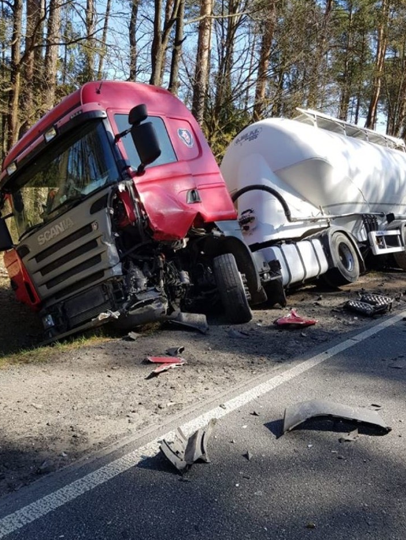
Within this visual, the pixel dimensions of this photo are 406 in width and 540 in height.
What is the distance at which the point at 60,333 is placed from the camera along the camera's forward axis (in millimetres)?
6046

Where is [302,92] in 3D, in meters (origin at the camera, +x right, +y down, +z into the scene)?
(3.32, -5.91, 16.34)

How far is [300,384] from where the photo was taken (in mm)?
4203

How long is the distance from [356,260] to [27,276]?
6533 mm

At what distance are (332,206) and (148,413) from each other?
7.60m

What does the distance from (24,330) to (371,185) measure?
8.29 metres

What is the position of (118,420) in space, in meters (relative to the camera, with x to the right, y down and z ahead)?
(-0.61, 1.09, 3.52)

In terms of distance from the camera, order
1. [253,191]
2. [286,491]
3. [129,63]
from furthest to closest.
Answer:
[129,63]
[253,191]
[286,491]

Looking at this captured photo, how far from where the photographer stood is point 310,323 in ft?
20.9

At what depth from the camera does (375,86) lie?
2696cm

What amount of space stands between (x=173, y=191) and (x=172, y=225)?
430 millimetres

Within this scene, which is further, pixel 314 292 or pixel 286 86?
pixel 286 86

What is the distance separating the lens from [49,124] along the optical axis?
5.90m

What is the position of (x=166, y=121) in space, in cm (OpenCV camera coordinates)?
(-46, -190, 634)

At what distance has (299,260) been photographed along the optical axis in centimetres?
843

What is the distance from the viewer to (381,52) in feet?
88.3

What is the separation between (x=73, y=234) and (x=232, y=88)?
1106 cm

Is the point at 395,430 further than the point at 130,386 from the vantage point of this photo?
No

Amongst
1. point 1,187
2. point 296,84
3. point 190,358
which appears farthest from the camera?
point 296,84

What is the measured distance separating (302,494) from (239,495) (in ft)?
1.10

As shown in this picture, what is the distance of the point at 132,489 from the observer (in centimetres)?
260

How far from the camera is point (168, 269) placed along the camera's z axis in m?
6.13

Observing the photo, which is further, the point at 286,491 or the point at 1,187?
the point at 1,187
